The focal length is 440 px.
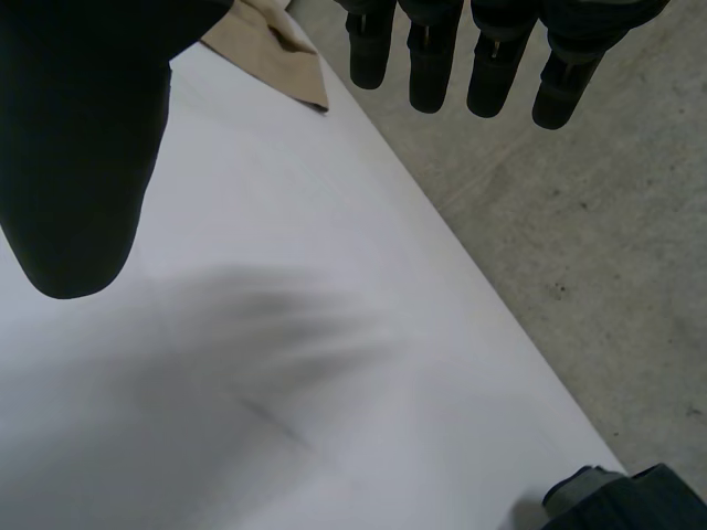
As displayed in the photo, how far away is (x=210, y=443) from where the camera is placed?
0.577 ft

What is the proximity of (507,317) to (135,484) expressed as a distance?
1.781 feet

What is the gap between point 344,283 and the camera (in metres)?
0.33

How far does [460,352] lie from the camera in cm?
40.3

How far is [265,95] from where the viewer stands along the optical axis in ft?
1.55

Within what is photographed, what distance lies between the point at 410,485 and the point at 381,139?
0.61 metres

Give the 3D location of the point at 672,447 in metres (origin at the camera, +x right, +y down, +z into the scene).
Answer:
(0.392, 0.227, 0.524)

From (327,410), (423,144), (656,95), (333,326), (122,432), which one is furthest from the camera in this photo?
(423,144)

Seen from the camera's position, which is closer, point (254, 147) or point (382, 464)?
point (382, 464)

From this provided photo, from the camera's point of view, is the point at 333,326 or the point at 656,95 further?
the point at 656,95

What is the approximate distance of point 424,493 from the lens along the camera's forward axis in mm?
246

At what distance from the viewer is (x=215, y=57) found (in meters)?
0.44

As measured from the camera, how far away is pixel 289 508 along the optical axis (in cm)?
18.2

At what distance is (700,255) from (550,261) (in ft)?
0.55

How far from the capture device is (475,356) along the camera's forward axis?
42.6 cm

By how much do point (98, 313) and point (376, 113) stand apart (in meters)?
0.69

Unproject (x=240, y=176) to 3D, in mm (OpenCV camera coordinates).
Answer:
(-82, -64, 328)

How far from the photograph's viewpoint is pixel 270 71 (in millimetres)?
499

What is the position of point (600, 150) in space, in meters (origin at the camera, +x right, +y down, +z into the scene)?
(0.337, -0.149, 0.581)

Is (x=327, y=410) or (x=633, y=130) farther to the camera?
(x=633, y=130)

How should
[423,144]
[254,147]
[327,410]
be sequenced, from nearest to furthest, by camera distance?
[327,410]
[254,147]
[423,144]

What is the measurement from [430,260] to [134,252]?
36.5 centimetres

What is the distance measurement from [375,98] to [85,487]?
30.07 inches
